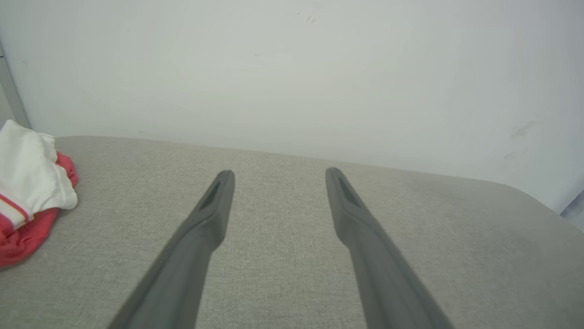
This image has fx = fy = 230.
Q1. What is the distance between the surface at (131, 239) and the surface at (517, 85), measured point to point? Round it.
A1. I'd say 37 in.

Q2. Depth of the surface at (517, 85) from the viewer? Round it.
A2. Approximately 24 in.

Q3. What's the extra depth of the surface at (224, 165) beyond the surface at (71, 317)? Round it.
A3. Looks like 9 in.

Q4. I need to know if the surface at (40, 274) is closer than 3 in to the camera. Reply YES or NO.
A4. NO

Q5. Tell me the depth offset from the surface at (131, 239) to the surface at (525, 115). Round it.
A5. Around 17 in, I think.

Q6. Checking: how far is the surface at (440, 228) from my camera right now? Round it.
A6. That's 14 in.

